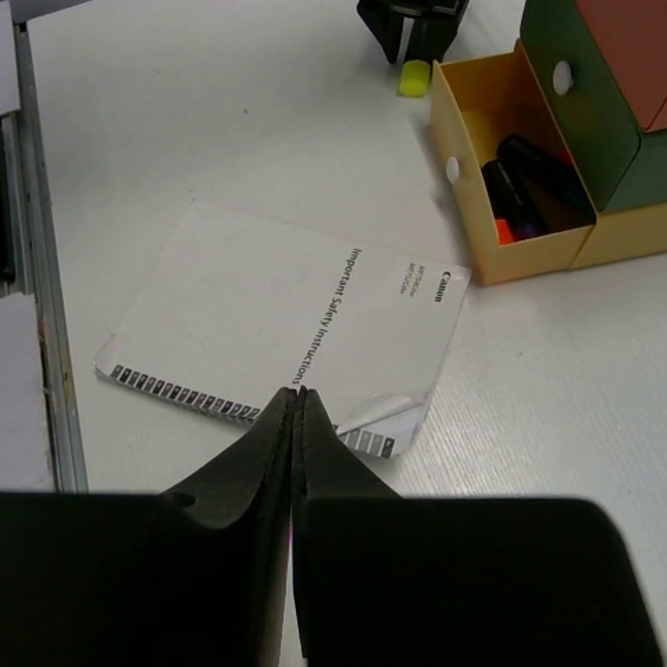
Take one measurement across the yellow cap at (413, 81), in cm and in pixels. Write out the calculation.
Actual size ~ 3.1 cm
Opposite edges: (411, 95), (418, 61)
Size in the image = sqrt((418 - 411)**2 + (95 - 61)**2) = 35 px
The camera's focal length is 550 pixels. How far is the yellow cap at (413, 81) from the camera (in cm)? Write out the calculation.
Depth = focal length * actual size / size in the image = 550 * 3.1 / 35 = 48.7 cm
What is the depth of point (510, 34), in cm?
54.9
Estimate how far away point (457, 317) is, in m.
0.420
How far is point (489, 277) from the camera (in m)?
0.423
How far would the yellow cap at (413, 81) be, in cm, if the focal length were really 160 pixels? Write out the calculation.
Depth = focal length * actual size / size in the image = 160 * 3.1 / 35 = 14.2 cm
